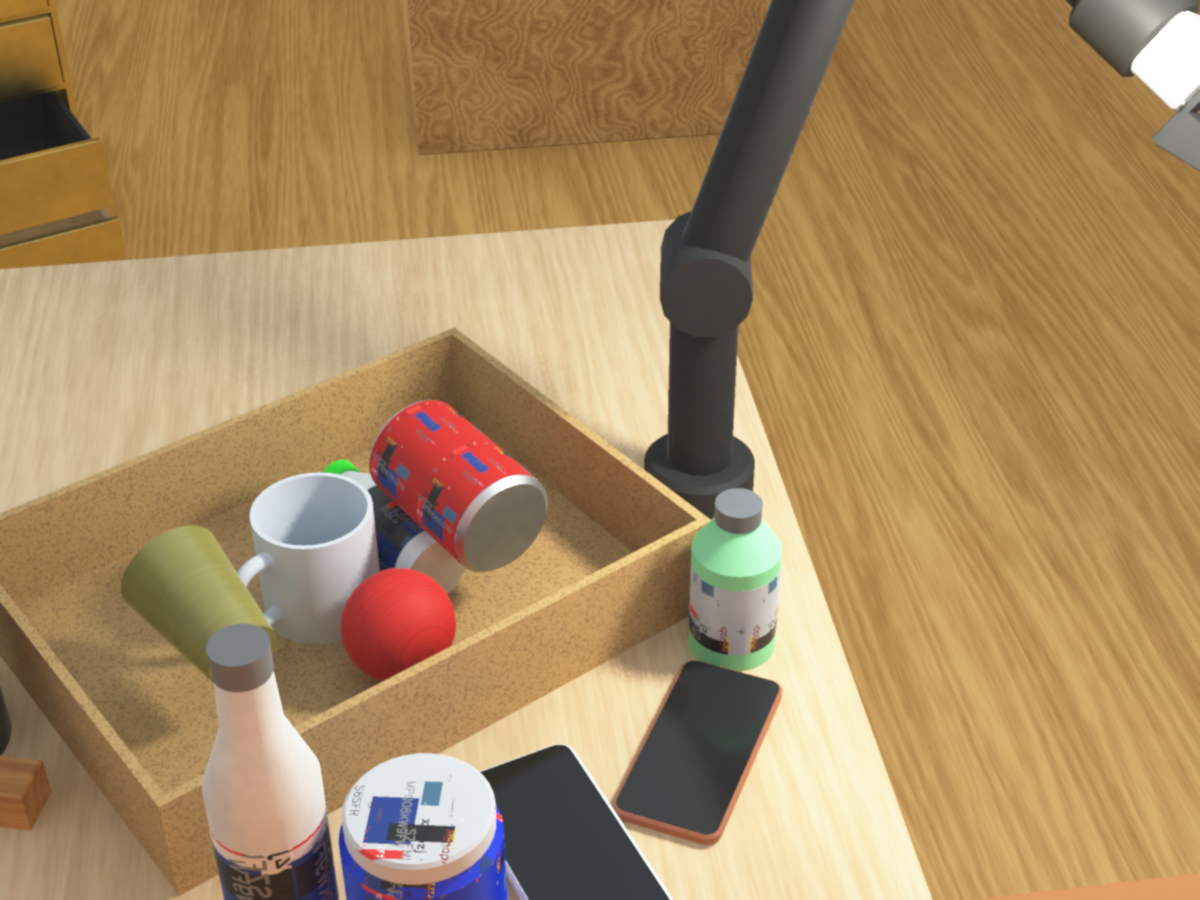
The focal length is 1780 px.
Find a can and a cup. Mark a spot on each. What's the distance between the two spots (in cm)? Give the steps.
Can: pixel (458, 485), depth: about 113.8 cm
Cup: pixel (189, 592), depth: about 107.6 cm
Gap across the image: about 17.0 cm
Depth gap = 113.8 - 107.6 = 6.2 cm
Distance = sqrt(gap across the image^2 + depth gap^2) = sqrt(17.0^2 + 6.2^2) = 18.1 cm
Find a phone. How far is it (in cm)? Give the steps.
Pixel: (698, 752)
Opposite edges: (649, 729), (748, 772)
Apparent size = sqrt((748 - 649)^2 + (772 - 729)^2) = 108 px
True size: about 6.9 cm
Distance = focal length * true size / apparent size = 1780 * 6.9 / 108 = 113.7 cm
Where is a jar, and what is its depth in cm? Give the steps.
Pixel: (422, 833)
Opposite edges: (341, 826), (502, 826)
Apparent size = 502 - 341 = 161 px
True size: about 8.2 cm
Distance = focal length * true size / apparent size = 1780 * 8.2 / 161 = 90.7 cm
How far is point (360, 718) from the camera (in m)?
1.043
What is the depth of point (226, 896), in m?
0.932
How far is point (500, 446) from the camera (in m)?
1.357
